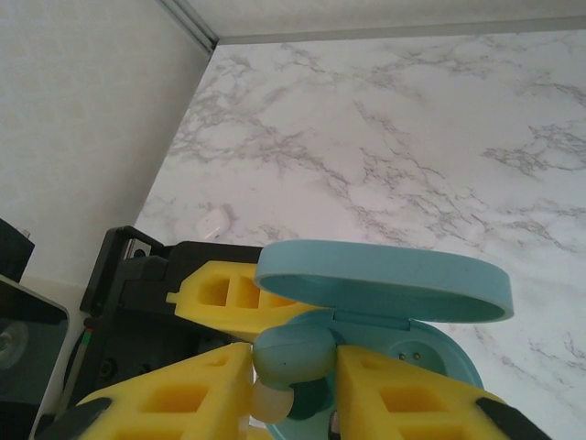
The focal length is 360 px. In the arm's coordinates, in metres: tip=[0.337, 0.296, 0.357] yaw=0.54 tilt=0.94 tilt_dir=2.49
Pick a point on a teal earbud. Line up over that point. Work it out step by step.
Teal earbud: pixel (294, 351)
Spot straight below the gripper: (298, 356)
Error right in the image ≈ 0.001 m
Error up in the image ≈ 0.002 m
Image right, in the arm's axes = (cos(yaw), sin(yaw)) = (cos(0.54), sin(0.54)) = (0.858, 0.514)
Image up, in the arm's axes = (-sin(yaw), cos(yaw)) = (-0.514, 0.858)
Move = error right × image right + error up × image up = 0.001 × (0.858, 0.514) + 0.002 × (-0.514, 0.858) = (0.000, 0.002) m
Goal = tip + move = (0.337, 0.296) + (0.000, 0.002) = (0.337, 0.298) m
Distance to move = √(0.000² + 0.002²) = 0.002 m
Lined up already (within 0.02 m)? 0.002 < 0.02, so yes
